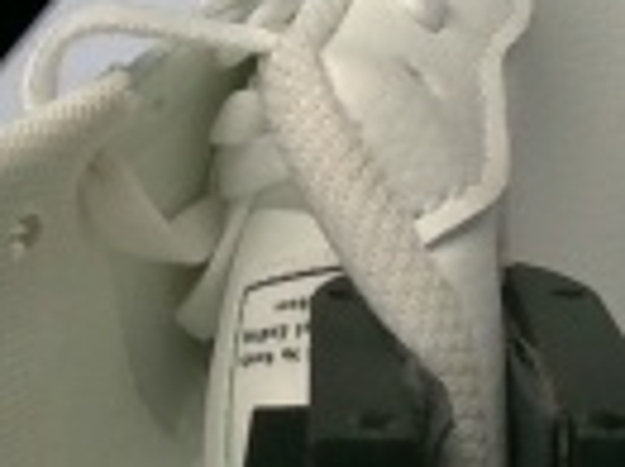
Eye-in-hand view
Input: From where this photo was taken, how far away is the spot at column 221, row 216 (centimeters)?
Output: 15.0
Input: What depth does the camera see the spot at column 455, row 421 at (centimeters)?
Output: 8.8
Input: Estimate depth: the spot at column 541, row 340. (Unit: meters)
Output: 0.086
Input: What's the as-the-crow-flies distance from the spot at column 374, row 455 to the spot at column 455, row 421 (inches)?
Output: 0.5
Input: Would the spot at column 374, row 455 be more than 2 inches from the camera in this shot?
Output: yep
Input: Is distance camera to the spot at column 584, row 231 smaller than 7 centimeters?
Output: nope
